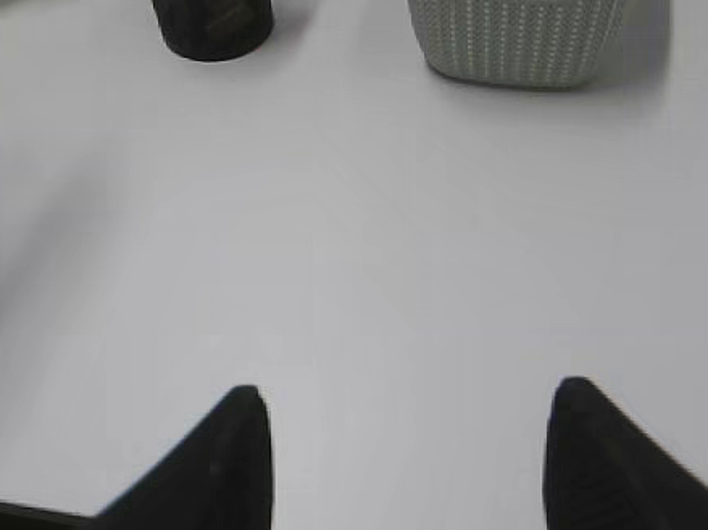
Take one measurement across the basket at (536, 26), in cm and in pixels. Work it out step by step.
Real size: about 12.8 cm
Edges: (410, 5), (624, 5)
Apparent size = 624 - 410 = 214 px
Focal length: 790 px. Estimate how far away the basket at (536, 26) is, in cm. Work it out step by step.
Depth = focal length * real size / apparent size = 790 * 12.8 / 214 = 47.3 cm
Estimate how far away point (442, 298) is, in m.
0.416
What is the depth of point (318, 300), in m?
0.418
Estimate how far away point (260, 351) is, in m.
0.400
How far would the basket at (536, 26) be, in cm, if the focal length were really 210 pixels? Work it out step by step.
Depth = focal length * real size / apparent size = 210 * 12.8 / 214 = 12.6 cm
